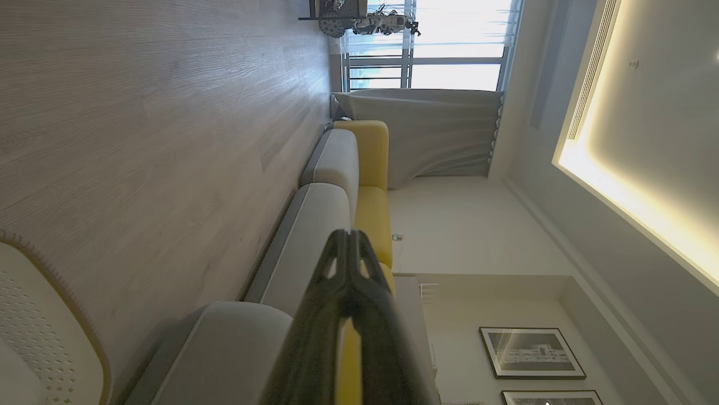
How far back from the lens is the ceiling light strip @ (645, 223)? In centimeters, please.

220.6 cm

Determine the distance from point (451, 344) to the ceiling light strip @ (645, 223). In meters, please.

1.699 m

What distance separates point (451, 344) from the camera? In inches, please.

86.8 in

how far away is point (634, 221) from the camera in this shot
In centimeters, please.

224.1 cm

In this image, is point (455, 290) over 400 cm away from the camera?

No

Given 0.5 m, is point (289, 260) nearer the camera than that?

No

